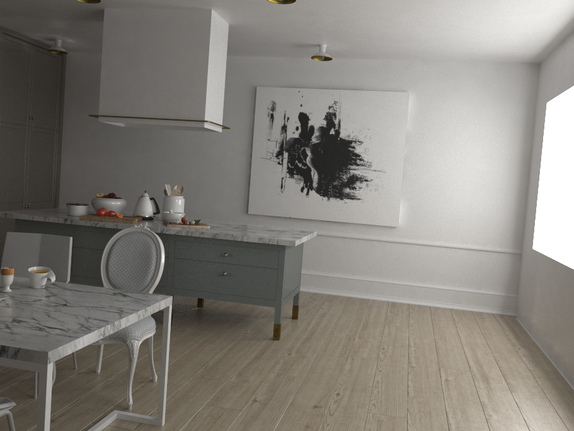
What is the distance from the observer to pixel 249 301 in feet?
13.0

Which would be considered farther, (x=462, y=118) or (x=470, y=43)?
(x=462, y=118)

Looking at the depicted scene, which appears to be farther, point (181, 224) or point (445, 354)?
point (181, 224)

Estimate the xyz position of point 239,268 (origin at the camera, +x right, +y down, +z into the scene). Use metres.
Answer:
(-0.34, 0.38, 3.97)

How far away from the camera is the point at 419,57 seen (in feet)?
17.3

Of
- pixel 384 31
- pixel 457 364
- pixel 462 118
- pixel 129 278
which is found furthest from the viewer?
pixel 462 118

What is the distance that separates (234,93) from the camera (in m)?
5.85

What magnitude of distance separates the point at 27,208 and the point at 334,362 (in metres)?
3.95

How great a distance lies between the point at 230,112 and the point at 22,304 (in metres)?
4.01

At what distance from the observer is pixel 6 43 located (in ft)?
17.6

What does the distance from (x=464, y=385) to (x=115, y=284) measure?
208 cm

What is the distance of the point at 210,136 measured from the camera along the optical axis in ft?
19.5

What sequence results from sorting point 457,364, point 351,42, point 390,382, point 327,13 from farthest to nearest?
point 351,42 > point 327,13 > point 457,364 > point 390,382

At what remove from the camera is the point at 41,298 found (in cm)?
227

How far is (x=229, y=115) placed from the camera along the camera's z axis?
19.3ft

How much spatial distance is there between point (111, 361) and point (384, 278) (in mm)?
3083

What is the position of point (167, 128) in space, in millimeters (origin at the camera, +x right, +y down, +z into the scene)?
(-1015, -741, 4751)

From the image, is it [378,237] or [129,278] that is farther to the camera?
[378,237]

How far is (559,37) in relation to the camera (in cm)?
430

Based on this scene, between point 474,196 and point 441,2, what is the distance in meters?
2.23

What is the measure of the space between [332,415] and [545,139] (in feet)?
10.8

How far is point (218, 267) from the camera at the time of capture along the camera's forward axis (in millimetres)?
4005

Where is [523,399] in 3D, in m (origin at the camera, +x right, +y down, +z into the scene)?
(1.33, 1.03, 3.16)
